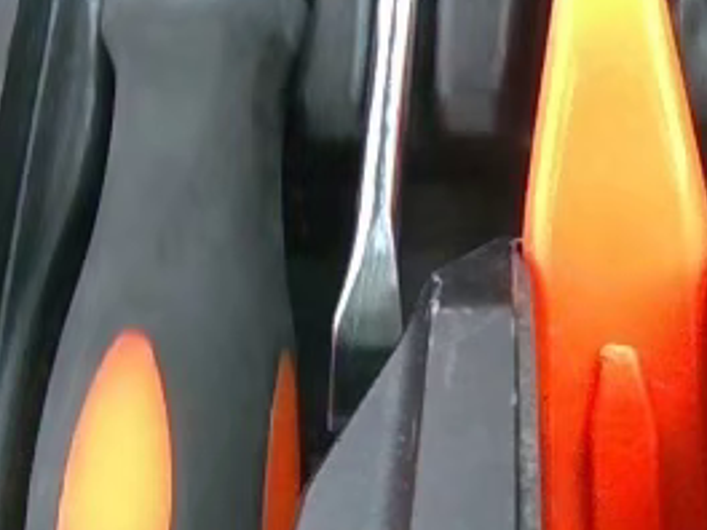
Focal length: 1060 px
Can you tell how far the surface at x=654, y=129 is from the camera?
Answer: ~9.2 cm
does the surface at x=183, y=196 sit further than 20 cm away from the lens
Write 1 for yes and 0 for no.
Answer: 0
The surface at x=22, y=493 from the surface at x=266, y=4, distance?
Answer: ~5.5 cm
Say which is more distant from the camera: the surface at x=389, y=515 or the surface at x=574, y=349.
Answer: the surface at x=574, y=349
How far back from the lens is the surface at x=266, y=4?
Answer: ~11.5 cm
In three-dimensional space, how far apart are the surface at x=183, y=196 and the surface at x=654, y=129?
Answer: ~4.6 cm
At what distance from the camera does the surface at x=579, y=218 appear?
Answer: ~9.1 cm
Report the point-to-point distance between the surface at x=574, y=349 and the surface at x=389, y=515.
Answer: ~2.9 cm
